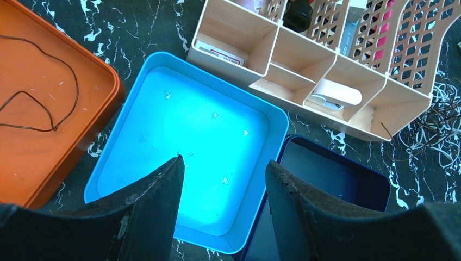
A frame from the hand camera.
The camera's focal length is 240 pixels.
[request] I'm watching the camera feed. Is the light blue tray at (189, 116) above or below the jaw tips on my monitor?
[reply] above
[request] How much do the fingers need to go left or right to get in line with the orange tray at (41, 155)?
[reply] 20.8 cm left
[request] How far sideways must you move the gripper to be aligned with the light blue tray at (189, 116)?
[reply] 4.6 cm left
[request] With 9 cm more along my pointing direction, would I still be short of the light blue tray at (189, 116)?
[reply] yes
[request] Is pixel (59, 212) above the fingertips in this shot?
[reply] no
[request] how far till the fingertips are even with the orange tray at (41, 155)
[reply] 6.7 cm
